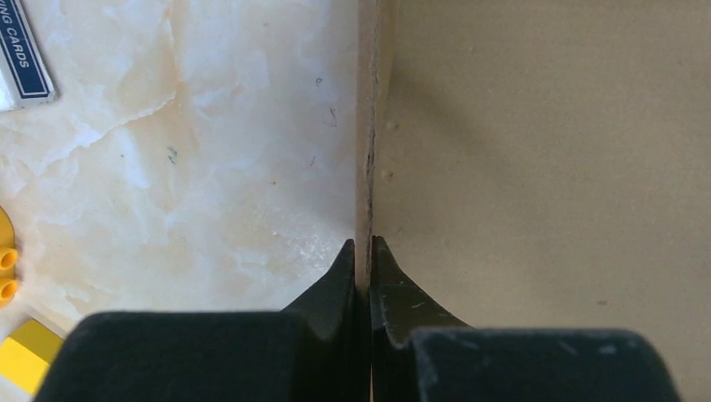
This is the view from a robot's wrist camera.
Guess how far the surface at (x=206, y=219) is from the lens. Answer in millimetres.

The estimated depth of the surface at (x=206, y=219) from the camera is 169 millimetres.

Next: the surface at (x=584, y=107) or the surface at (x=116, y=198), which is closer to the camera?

Weighing the surface at (x=584, y=107) against the surface at (x=116, y=198) for camera distance, the nearer is the surface at (x=584, y=107).

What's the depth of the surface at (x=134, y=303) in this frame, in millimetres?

The distance from the camera to the surface at (x=134, y=303) is 187 millimetres.

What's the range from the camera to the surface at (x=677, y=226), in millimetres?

The camera depth at the surface at (x=677, y=226) is 145 millimetres.

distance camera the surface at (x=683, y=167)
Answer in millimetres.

Judging by eye, the surface at (x=683, y=167) is 138 millimetres from the camera.

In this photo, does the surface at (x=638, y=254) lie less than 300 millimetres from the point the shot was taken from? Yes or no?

Yes

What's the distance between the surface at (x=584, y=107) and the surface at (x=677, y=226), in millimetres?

The direct distance between the surface at (x=584, y=107) and the surface at (x=677, y=226) works out to 58 millimetres.

